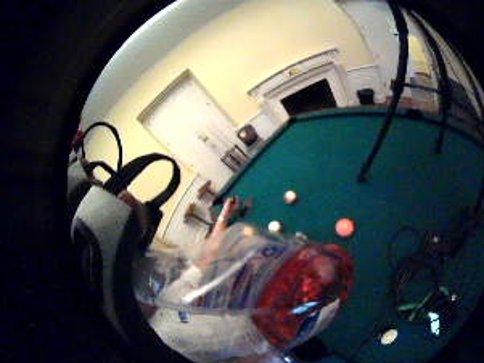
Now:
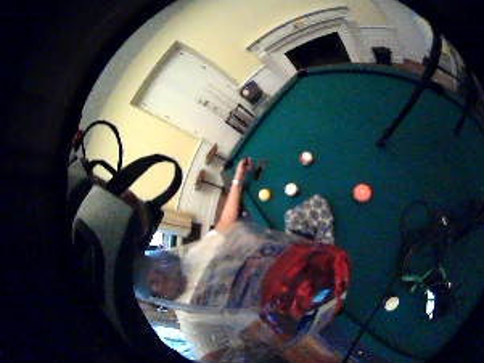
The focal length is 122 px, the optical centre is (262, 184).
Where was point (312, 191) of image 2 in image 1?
[294, 229]
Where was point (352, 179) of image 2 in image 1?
[334, 215]
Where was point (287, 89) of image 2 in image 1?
[279, 133]
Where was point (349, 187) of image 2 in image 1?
[331, 223]
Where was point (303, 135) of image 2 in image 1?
[289, 176]
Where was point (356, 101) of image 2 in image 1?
[339, 142]
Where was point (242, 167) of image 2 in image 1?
[228, 205]
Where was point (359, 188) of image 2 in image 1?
[341, 224]
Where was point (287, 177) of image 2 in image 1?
[271, 215]
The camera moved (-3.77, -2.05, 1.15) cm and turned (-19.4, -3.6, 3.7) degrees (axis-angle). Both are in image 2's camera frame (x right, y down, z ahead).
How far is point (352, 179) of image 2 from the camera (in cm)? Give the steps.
Same point in image 1: (334, 215)
Lens distortion: too large to triangulate
Estimated depth ≈ 37.8 cm
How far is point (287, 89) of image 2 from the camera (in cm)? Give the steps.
Same point in image 1: (279, 133)
Lens distortion: too large to triangulate
Estimated depth ≈ 92.0 cm
